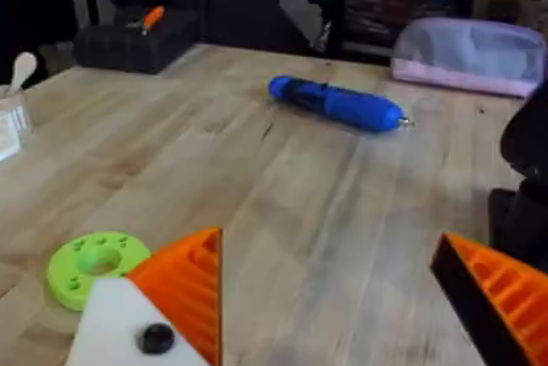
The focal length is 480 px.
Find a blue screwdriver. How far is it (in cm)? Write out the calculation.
Position in the image: (337, 102)
Edge pixels: (267, 87), (409, 123)
Size in pixels = √((409 − 267)² + (123 − 87)²) = 146 px
True size ≈ 21.3 cm
Distance from the camera = focal length × true size / size in pixels = 480 × 21.3 / 146 = 70.0 cm
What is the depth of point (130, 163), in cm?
59.4
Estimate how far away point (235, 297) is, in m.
0.406
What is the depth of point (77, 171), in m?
0.576
